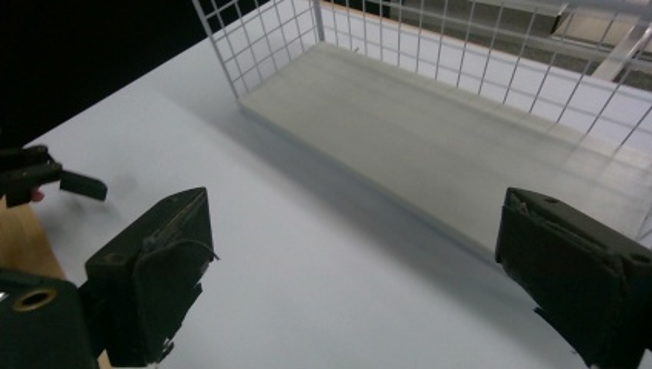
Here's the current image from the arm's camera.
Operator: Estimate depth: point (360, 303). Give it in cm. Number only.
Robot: 25.1
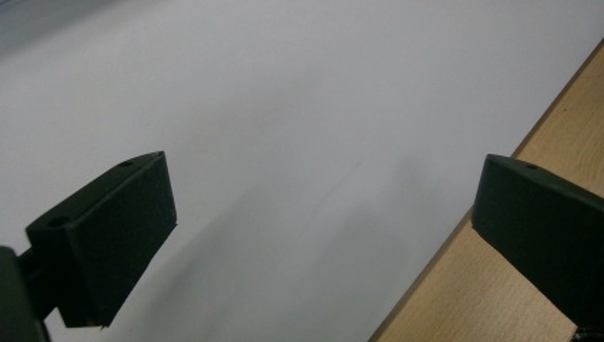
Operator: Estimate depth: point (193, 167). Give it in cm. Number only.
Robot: 13.2
